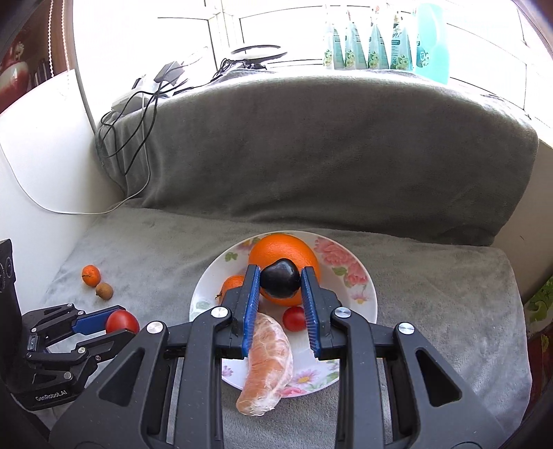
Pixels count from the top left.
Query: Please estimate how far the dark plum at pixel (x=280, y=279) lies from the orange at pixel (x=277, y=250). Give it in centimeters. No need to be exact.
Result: 7 centimeters.
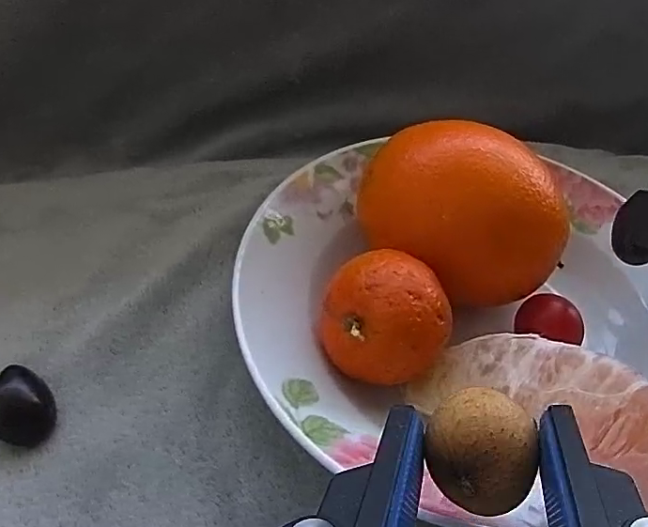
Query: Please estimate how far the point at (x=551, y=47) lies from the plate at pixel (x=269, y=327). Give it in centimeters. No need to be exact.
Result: 23 centimeters.
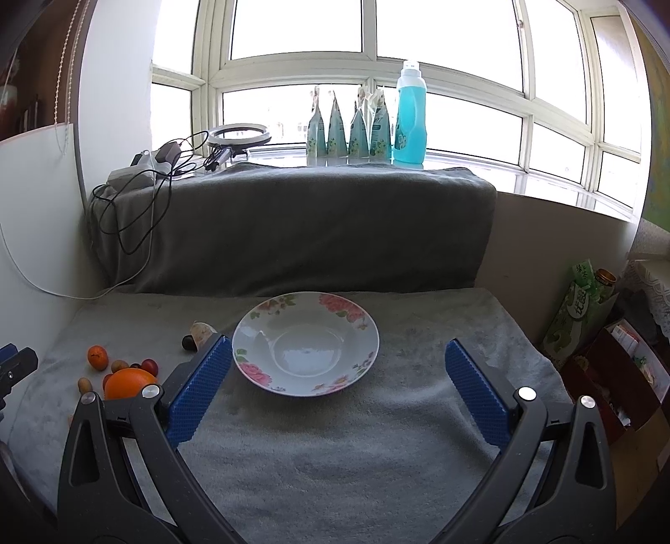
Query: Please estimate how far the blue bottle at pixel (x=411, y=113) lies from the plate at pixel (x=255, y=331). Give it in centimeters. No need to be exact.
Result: 64 centimeters.
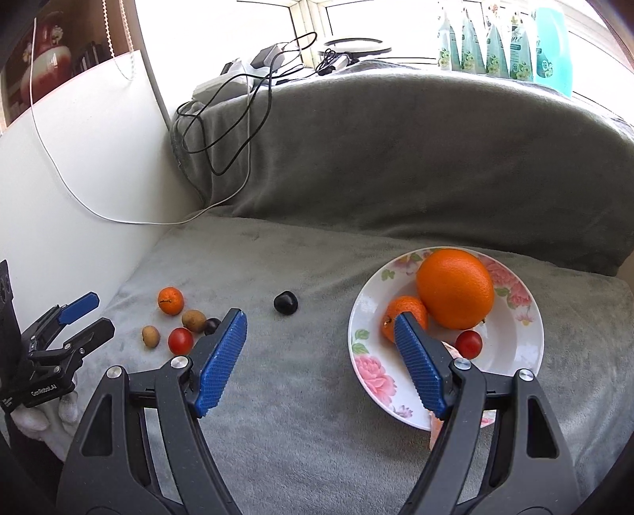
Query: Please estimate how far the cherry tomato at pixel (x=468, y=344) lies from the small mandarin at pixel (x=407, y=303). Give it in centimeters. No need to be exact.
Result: 6 centimeters.
